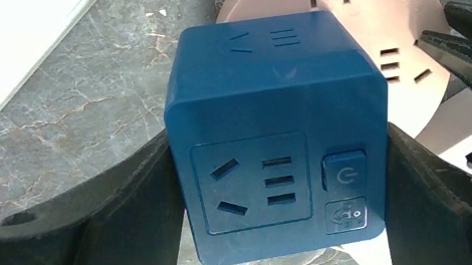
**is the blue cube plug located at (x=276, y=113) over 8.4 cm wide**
no

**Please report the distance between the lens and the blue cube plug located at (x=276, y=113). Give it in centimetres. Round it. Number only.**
11

